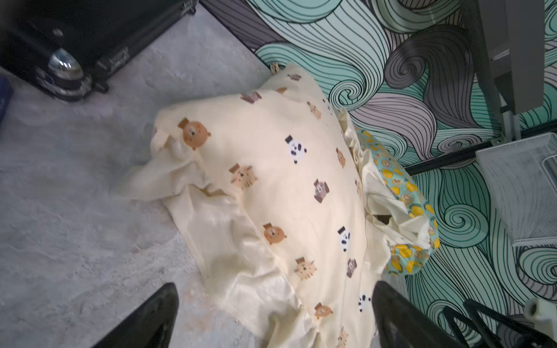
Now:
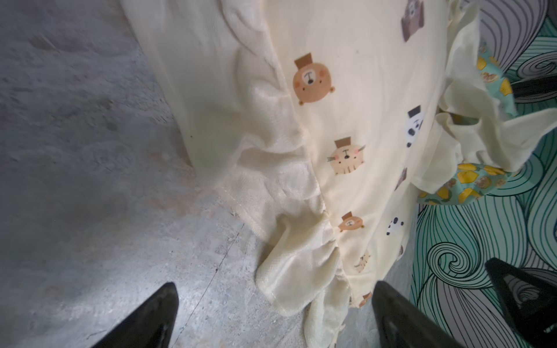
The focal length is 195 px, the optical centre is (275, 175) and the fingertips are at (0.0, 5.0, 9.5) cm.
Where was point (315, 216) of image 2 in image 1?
[295, 311]
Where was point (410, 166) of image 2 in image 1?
[356, 256]
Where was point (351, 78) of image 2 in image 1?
[294, 231]
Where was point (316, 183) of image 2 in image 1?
[291, 286]
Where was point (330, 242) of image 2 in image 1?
[312, 329]
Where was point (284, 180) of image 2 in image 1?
[268, 290]
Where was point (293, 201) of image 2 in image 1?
[278, 302]
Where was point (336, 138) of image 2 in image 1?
[296, 258]
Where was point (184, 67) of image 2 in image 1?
[202, 235]
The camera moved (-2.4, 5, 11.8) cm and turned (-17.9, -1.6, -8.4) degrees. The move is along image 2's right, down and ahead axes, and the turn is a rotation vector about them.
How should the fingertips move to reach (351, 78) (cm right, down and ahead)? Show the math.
Match in image 1: (294, 231)
Lens distortion: small, but non-square pixels can throw off triangulation
Estimated depth: about 13.7 cm
Right of the camera: about 5.3 cm
Down from the camera: about -6.4 cm
From the fingertips = (right, down, depth) - fingertips = (5.3, -6.4, 13.7) - (0.0, 5.0, 9.5) = (5.3, -11.4, 4.2) cm
Between the fingers? no
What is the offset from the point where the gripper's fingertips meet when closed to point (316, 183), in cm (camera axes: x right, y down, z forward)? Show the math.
Match in image 1: (291, 286)
Lens distortion: small, but non-square pixels can throw off triangulation
Estimated depth: about 17.4 cm
Right of the camera = (x - centre x) * depth / focal length = (316 - 275) * 17.4 / 195 = 3.7 cm
Down from the camera = (y - centre y) * depth / focal length = (183 - 175) * 17.4 / 195 = 0.7 cm
From the fingertips = (right, down, depth) - fingertips = (3.7, 0.7, 17.4) - (0.0, 5.0, 9.5) = (3.7, -4.3, 7.9) cm
Between the fingers? no
